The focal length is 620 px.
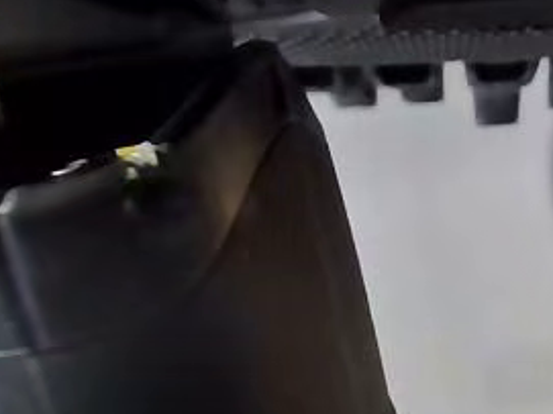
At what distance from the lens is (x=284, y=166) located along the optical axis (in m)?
0.07

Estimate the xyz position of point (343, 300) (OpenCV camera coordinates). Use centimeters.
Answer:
(0.9, 1.2, 8.2)

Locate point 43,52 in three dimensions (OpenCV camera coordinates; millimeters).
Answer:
(-25, -17, 74)

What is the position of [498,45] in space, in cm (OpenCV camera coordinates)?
(3.1, -2.2, 8.1)

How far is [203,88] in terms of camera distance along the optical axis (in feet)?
0.23

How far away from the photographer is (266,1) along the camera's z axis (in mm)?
74

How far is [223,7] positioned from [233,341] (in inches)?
1.51

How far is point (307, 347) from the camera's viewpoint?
7.5cm

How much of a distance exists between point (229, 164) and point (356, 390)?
0.117ft

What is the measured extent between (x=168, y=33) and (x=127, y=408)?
4.0 cm

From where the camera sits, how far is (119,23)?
7.3 centimetres

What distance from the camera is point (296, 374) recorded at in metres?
0.07

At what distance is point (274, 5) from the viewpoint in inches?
2.94

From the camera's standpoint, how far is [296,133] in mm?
77

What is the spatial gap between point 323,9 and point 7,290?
0.146 ft

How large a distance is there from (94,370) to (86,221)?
1.4 cm

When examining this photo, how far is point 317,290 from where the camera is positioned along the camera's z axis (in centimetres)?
7.7

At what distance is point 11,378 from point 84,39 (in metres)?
0.04
